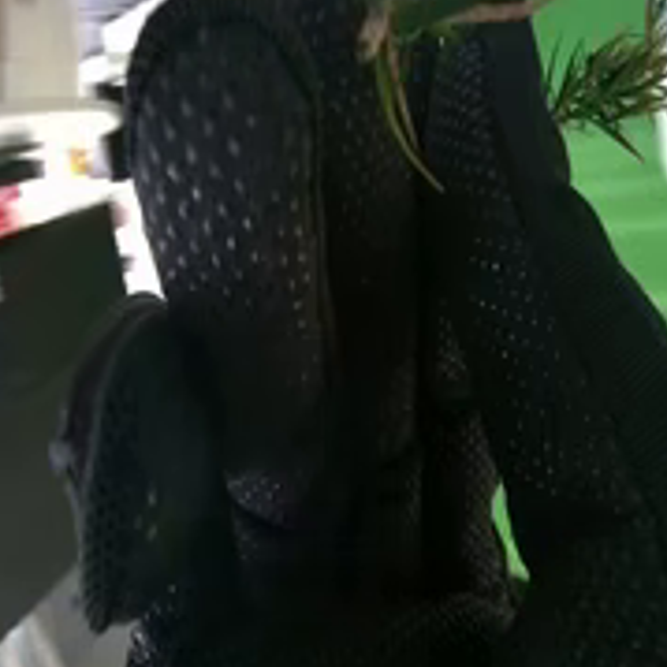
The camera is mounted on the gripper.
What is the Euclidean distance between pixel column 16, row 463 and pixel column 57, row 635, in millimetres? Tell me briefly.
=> About 3042mm, straight-line.
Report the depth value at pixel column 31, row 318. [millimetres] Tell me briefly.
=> It's roughly 723mm from the lens.
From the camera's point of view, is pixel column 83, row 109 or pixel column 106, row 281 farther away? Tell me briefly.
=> Looks like pixel column 106, row 281.
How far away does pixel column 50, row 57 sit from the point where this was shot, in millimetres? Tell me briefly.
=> 1958mm or so.
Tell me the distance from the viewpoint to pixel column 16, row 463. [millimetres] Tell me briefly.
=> That's 690mm.
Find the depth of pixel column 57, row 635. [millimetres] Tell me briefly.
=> About 3051mm.
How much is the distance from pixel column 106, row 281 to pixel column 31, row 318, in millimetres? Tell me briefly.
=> I get 151mm.
